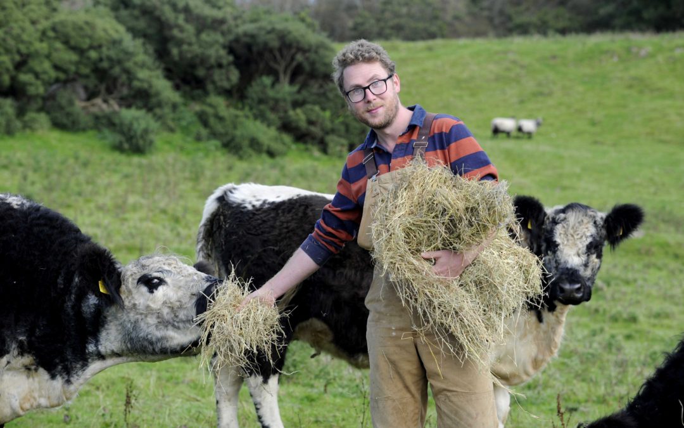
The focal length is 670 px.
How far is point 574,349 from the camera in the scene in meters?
9.61

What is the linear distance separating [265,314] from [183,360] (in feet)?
15.4

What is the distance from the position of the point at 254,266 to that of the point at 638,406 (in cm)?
328

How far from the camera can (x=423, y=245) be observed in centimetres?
357

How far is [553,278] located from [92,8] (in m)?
19.7

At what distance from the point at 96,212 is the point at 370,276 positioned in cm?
923

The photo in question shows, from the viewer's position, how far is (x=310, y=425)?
6516 millimetres

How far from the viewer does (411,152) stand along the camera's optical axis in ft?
12.6

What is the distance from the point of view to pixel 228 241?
20.2 feet

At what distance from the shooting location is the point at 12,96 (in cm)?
1869

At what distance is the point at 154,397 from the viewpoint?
6.88m

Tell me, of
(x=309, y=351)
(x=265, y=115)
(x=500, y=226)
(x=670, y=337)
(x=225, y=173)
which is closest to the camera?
(x=500, y=226)

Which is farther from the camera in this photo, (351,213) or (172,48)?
(172,48)

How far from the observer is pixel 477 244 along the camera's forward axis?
3564mm

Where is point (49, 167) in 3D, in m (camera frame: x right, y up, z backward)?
(-6.78, 1.07, -15.48)

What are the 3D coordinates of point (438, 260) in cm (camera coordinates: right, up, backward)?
(52, -25, -359)

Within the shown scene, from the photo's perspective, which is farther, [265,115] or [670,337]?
[265,115]

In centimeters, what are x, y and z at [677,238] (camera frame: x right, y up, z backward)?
(798, -57, -1591)

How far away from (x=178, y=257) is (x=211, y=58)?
18052mm

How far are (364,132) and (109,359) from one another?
60.2ft

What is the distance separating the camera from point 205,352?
429cm

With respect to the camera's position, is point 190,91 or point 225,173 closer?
point 225,173

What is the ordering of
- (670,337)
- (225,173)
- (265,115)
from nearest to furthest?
(670,337), (225,173), (265,115)
